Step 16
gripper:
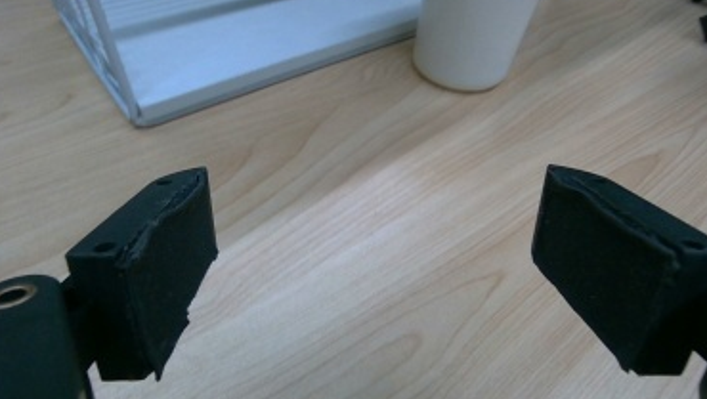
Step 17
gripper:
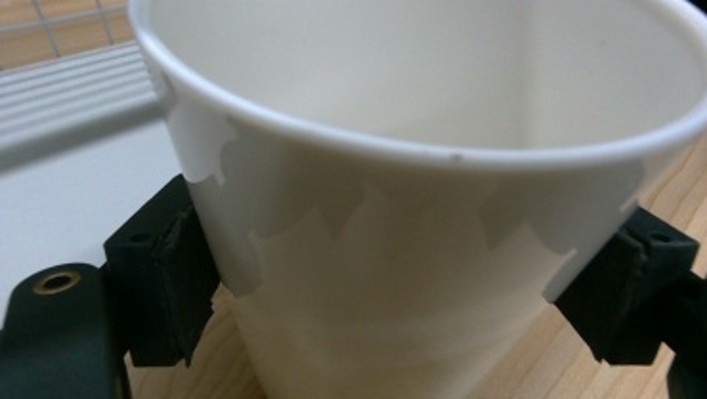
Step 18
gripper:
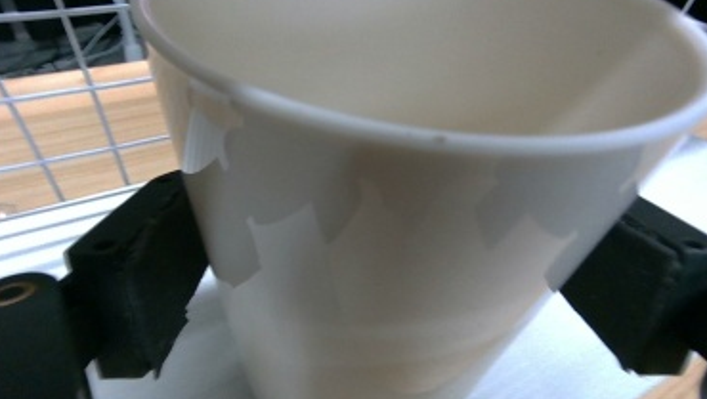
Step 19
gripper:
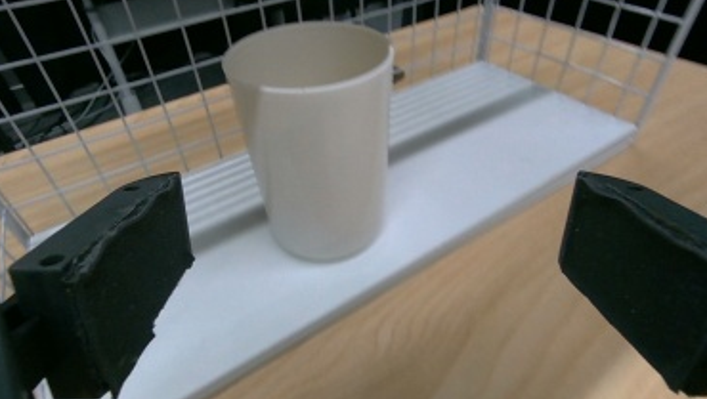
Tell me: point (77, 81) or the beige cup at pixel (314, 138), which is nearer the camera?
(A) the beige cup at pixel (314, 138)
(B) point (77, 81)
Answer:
(A) the beige cup at pixel (314, 138)
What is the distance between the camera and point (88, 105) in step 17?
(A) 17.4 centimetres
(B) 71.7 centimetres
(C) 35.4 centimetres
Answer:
(A) 17.4 centimetres
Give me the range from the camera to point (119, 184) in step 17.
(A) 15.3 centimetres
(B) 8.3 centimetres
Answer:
(A) 15.3 centimetres
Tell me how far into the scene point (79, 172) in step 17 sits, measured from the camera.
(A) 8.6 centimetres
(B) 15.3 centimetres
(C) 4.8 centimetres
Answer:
(B) 15.3 centimetres
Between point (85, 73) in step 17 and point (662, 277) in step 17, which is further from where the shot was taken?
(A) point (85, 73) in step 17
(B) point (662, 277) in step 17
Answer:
(A) point (85, 73) in step 17
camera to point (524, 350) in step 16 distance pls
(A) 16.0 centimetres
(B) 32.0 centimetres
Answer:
(A) 16.0 centimetres
